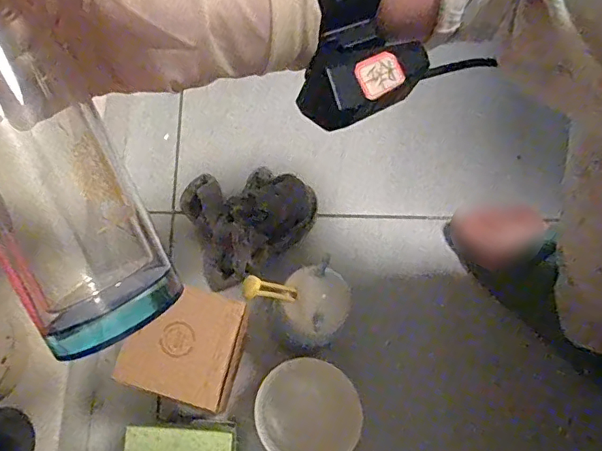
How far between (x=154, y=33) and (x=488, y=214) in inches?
20.74

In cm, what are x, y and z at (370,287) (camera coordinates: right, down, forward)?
(8.4, 7.7, 63.4)

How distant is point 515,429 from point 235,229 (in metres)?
0.38

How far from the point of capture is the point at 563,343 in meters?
0.59

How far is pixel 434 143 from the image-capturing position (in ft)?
2.04

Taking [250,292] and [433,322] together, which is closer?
[250,292]

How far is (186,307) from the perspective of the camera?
381mm

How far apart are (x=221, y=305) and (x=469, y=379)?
0.35 metres

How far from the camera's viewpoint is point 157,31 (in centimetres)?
21.1

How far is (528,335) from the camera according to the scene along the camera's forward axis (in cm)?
60.6

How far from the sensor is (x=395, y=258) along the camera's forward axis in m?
0.64

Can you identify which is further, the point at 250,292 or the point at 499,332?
the point at 499,332

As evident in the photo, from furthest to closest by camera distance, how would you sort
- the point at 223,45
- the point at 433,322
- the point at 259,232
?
the point at 433,322 > the point at 259,232 > the point at 223,45

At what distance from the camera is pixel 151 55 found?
0.721 ft

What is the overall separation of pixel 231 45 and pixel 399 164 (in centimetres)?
43.8

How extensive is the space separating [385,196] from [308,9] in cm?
44.6

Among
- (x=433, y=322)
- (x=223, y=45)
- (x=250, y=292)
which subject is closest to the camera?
(x=223, y=45)

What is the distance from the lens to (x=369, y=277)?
0.64 meters

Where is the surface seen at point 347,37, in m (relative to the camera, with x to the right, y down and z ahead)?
(0.023, -0.097, 0.260)

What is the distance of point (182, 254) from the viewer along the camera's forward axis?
605 millimetres

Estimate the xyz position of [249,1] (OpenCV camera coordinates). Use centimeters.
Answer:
(-2.4, -10.2, 22.5)

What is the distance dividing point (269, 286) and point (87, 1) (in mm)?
313

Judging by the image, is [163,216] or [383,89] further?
[163,216]
